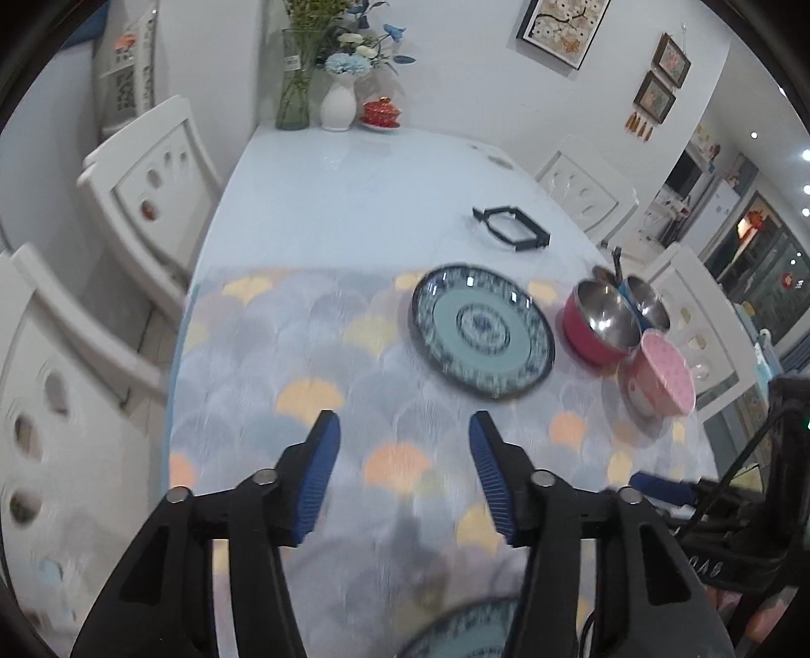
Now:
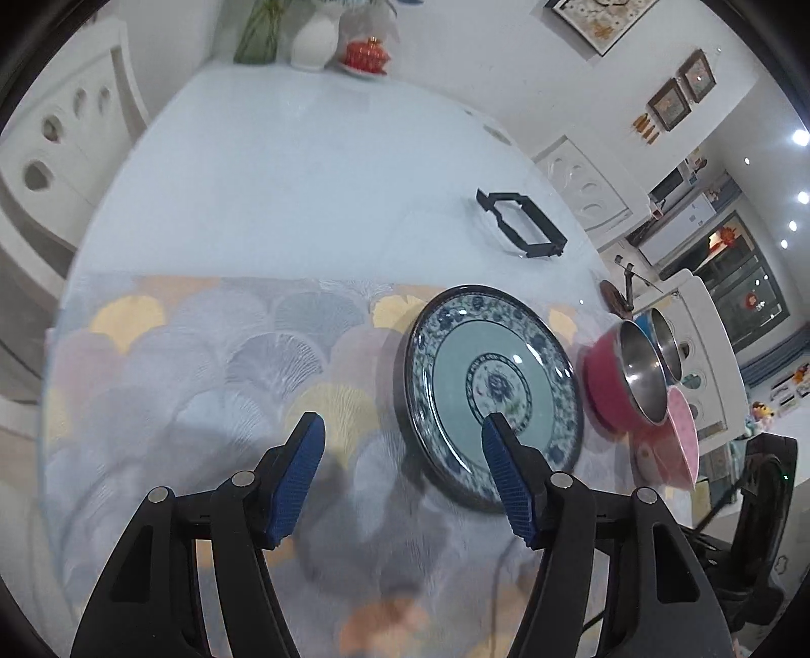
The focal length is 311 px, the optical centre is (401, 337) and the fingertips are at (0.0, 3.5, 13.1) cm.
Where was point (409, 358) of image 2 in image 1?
[415, 301]
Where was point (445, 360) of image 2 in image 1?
[441, 308]
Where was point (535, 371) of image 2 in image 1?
[513, 317]
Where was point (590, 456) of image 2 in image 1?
[573, 381]
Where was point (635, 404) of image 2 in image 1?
[607, 342]
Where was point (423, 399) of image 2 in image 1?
[426, 325]
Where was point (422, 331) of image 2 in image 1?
[424, 289]
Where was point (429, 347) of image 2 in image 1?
[429, 300]
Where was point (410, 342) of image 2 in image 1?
[414, 293]
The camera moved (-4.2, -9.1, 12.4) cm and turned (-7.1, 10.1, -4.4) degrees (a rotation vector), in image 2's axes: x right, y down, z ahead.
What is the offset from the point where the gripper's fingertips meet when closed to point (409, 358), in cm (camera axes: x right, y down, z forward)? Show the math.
Match in image 1: (415, 301)
Lens distortion: small
Without the rotation = (415, 301) rotated by (7.1, -10.1, 4.4) degrees = (364, 260)
Shift in y = 260 - 358 = -98 px
Pixels from centre = 260 - 337 = -77 px
Depth = (focal length * move down - pixels from centre * move ahead) / shift = (311 * (-9.1) - (-77) * 12.4) / (-98) = (-2830.1 - (-954.8)) / (-98) = -1875.3 / (-98) = 19.1 cm
Right of the camera = (x - centre x) * depth / focal length = (409 - 401) * 19.1 / 311 = 0.5 cm
Down from the camera = (y - centre y) * depth / focal length = (358 - 337) * 19.1 / 311 = 1.3 cm
Offset = (right, down, depth) - fingertips = (0.5, 1.3, 19.1) - (0.0, 3.5, 13.1) = (0.5, -2.2, 6.0) cm
If I closed now, would that point be between the fingertips? no
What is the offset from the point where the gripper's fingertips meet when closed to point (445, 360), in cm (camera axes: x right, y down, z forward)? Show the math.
Match in image 1: (441, 308)
Lens distortion: small
Without the rotation = (441, 308) rotated by (7.1, -10.1, 4.4) degrees = (390, 270)
Shift in y = 270 - 360 = -90 px
Pixels from centre = 270 - 337 = -67 px
Depth = (focal length * move down - pixels from centre * move ahead) / shift = (311 * (-9.1) - (-67) * 12.4) / (-90) = (-2830.1 - (-830.8)) / (-90) = -1999.3 / (-90) = 22.2 cm
Right of the camera = (x - centre x) * depth / focal length = (445 - 401) * 22.2 / 311 = 3.1 cm
Down from the camera = (y - centre y) * depth / focal length = (360 - 337) * 22.2 / 311 = 1.6 cm
Offset = (right, down, depth) - fingertips = (3.1, 1.6, 22.2) - (0.0, 3.5, 13.1) = (3.1, -1.9, 9.1) cm
If I closed now, would that point be between the fingertips? no
